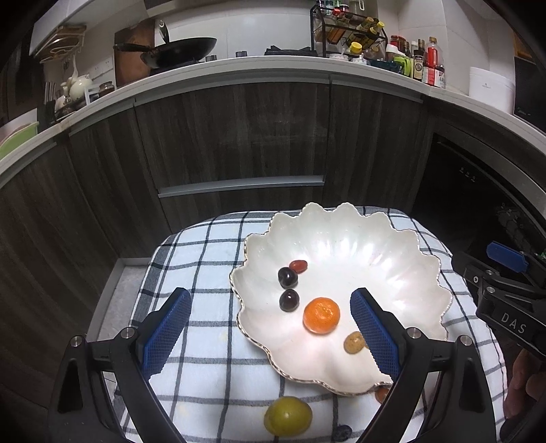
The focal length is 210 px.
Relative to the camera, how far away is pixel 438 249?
32.2 centimetres

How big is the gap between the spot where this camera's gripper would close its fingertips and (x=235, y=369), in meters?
0.15

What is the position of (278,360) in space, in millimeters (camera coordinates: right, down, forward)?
(8, 119, 169)

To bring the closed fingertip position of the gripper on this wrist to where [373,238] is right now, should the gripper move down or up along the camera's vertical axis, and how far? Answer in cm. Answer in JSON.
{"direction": "up", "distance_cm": 2.5}

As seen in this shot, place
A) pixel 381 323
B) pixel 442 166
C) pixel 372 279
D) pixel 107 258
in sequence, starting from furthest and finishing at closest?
pixel 107 258 > pixel 442 166 > pixel 372 279 > pixel 381 323

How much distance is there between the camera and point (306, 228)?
0.33m

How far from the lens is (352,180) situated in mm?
684

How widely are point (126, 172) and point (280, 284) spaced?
669 millimetres

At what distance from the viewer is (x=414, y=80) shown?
40.8 cm

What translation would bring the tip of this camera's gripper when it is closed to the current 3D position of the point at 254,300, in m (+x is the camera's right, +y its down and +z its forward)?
(-0.019, 0.049, 0.115)

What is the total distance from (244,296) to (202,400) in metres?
0.14

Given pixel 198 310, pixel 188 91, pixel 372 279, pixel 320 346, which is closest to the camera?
pixel 320 346

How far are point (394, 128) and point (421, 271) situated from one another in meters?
0.55

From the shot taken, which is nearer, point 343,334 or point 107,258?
point 343,334

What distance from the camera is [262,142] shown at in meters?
0.59

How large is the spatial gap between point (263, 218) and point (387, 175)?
546 mm

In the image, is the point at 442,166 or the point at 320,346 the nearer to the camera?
the point at 320,346

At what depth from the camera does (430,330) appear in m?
0.17

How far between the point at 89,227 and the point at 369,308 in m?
1.00

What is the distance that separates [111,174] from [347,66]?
85.1 centimetres

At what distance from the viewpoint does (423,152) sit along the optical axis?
0.59m

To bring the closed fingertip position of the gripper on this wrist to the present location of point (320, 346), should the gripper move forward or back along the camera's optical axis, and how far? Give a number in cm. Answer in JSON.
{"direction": "forward", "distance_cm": 9.0}

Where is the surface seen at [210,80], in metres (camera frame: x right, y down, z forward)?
(-0.163, -0.415, 0.446)

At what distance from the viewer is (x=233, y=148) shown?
592mm

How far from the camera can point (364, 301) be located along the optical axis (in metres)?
0.09

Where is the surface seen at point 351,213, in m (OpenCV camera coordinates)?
(0.136, -0.032, 0.332)

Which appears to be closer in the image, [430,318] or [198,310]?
[430,318]
